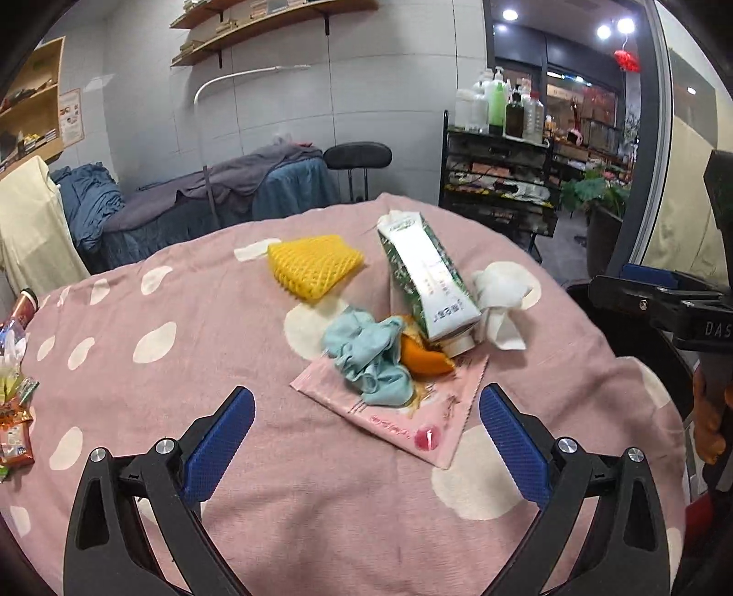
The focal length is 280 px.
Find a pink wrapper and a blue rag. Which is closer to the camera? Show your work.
Pink wrapper: pixel (429, 435), depth ≈ 17.4 cm
Blue rag: pixel (362, 346), depth ≈ 20.7 cm
Depths: 17.4 < 20.7
Answer: pink wrapper
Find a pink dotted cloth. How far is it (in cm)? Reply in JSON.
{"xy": [316, 508], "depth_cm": 12.3}
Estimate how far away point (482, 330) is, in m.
0.211
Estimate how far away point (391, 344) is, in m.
0.211
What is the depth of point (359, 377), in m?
0.200
